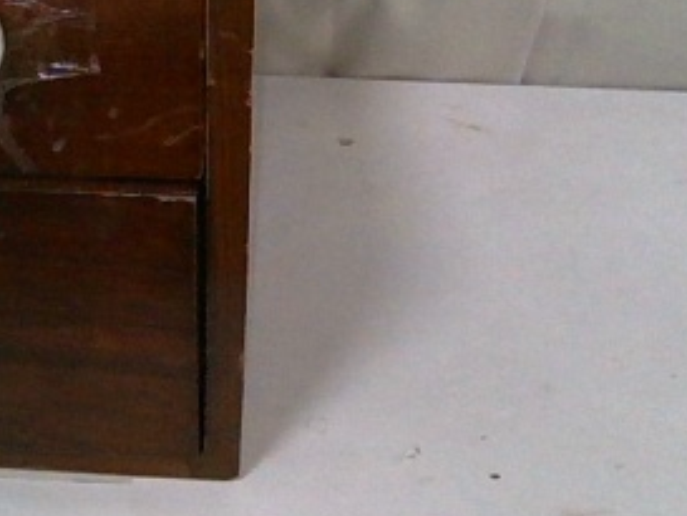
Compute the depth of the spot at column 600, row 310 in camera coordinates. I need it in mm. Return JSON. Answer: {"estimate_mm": 459}
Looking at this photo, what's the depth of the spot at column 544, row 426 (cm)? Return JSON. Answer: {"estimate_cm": 39.1}
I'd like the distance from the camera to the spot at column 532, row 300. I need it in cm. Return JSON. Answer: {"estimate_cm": 46.1}
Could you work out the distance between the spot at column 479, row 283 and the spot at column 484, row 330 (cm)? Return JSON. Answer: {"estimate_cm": 3.6}
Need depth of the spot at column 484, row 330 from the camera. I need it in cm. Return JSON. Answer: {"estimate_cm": 43.8}
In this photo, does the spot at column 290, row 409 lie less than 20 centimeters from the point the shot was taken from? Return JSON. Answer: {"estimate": false}
